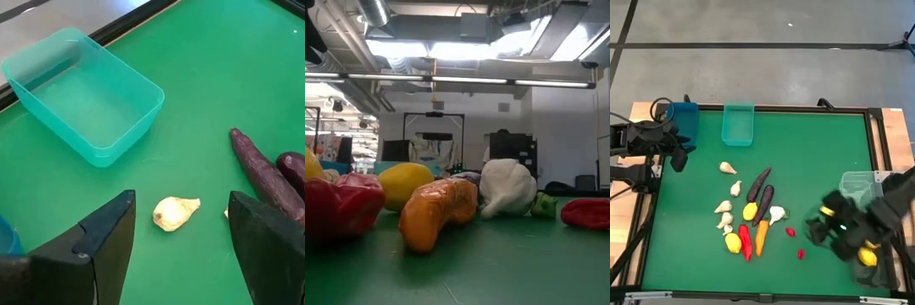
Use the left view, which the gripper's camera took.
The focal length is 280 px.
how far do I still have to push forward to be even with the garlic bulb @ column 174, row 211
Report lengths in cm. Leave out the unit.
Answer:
17.7
